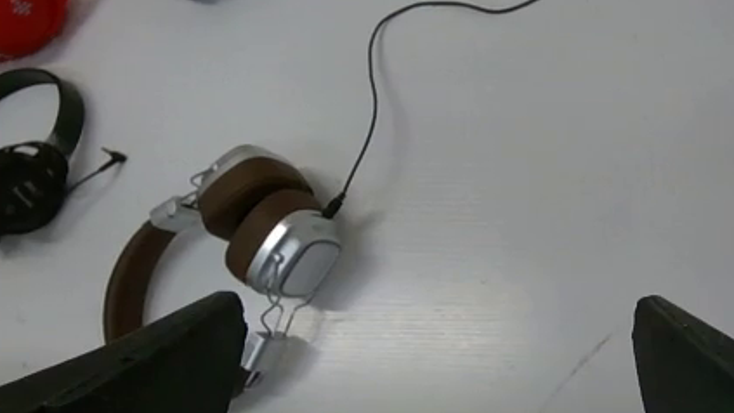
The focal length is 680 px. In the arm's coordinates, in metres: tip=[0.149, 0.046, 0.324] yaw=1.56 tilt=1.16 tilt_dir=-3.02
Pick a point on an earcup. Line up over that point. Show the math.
Earcup: at (224, 205)
Spot straight below the gripper: (592, 377)
Error right in the image ~ -0.234 m
Error up in the image ~ 0.112 m
Image right, in the arm's axes = (cos(yaw), sin(yaw)) = (cos(1.56), sin(1.56)) = (0.011, 1.000)
Image up, in the arm's axes = (-sin(yaw), cos(yaw)) = (-1.000, 0.011)
Move = error right * image right + error up * image up = -0.234 * (0.011, 1.000) + 0.112 * (-1.000, 0.011) = (-0.115, -0.233) m
Target = tip + move = (0.149, 0.046) + (-0.115, -0.233) = (0.034, -0.187) m
Length of the move = sqrt((-0.115)**2 + (-0.233)**2) = 0.260 m
Already lined up (within 0.02 m)? 0.260 >= 0.02, so no
